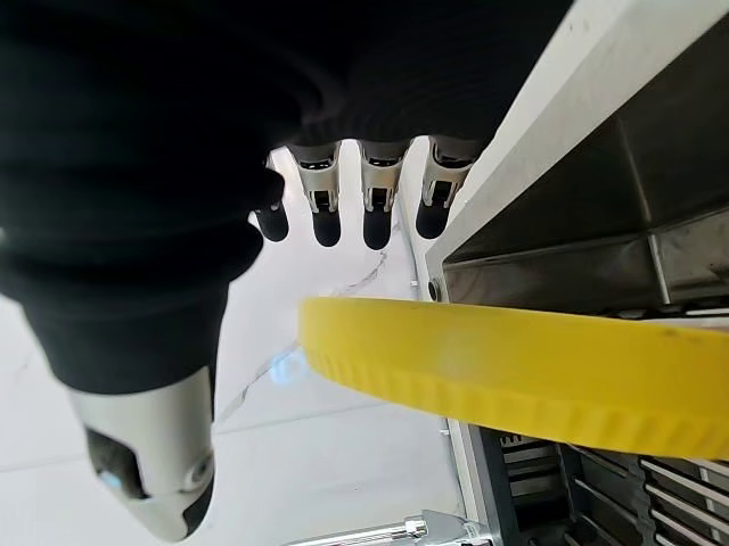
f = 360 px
Prompt: Is the spot at (x=447, y=496) nearer to the point the photo was taken from than the spot at (x=497, y=90)? (Y/N)
Response: N

Prompt: Find the distance between the spot at (x=386, y=344) and the camera. In mm, please. Just the number.
Response: 103

Prompt: Could you estimate how far the spot at (x=597, y=71) is from the camera? In mm, please. Just the number.
Response: 97

Prompt: How far apart are the spot at (x=627, y=146) and the spot at (x=654, y=138) in real space, point to point? In mm, please. Just the number.
Response: 7

